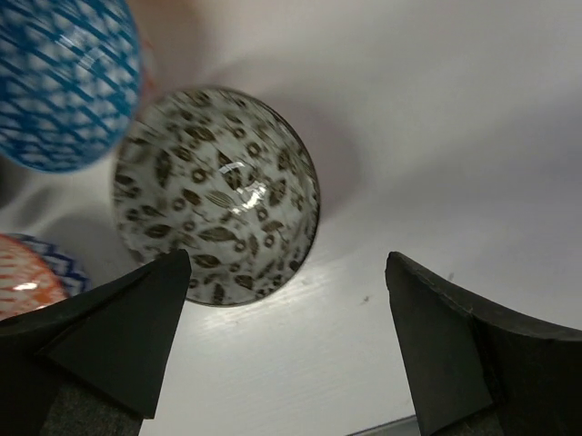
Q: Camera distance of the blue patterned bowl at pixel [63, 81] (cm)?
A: Roughly 24.0cm.
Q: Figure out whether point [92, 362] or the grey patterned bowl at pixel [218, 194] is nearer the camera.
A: Point [92, 362] is nearer.
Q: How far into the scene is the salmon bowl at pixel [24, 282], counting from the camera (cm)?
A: I'd say 27.4cm.
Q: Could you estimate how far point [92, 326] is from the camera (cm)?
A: That's 8.1cm.
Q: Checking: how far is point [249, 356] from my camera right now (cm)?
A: Around 26.6cm.
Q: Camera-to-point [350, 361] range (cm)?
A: That's 25.1cm.
